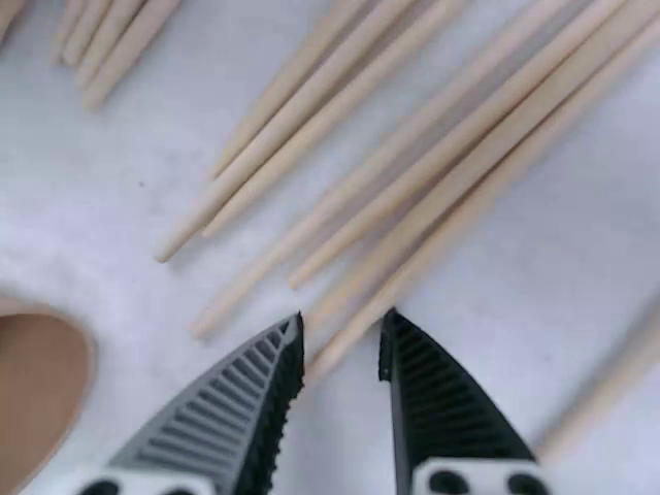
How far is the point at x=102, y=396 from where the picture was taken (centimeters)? 17.8 cm, roughly.
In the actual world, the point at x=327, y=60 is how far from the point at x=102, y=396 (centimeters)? About 14.6 cm, straight-line.
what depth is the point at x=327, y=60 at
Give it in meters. About 0.127 m.
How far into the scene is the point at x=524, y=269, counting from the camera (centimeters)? 12.8 cm, roughly.
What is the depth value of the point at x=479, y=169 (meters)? 0.121 m, roughly.
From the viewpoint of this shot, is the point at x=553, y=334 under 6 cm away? No
